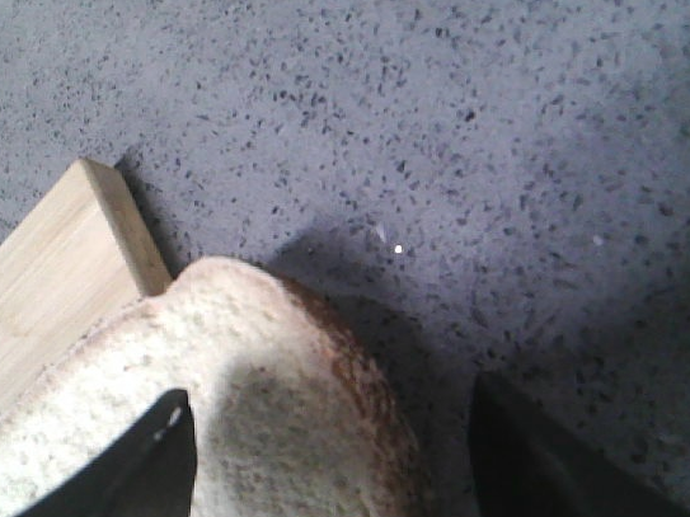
**Question:** Check the photo: how much farther is the spot at pixel column 280, row 207 than the spot at pixel column 355, row 379, in centimeters?
**Answer:** 5.8 cm.

**Question:** Estimate the extra distance from the camera to the spot at pixel column 314, row 93 compared with the spot at pixel column 497, row 463. Use centimeters.
**Answer:** 8.2 cm.

**Question:** What's the distance to the spot at pixel column 610, row 228 from the camera position, in centimeters?
**Answer:** 13.3 cm.

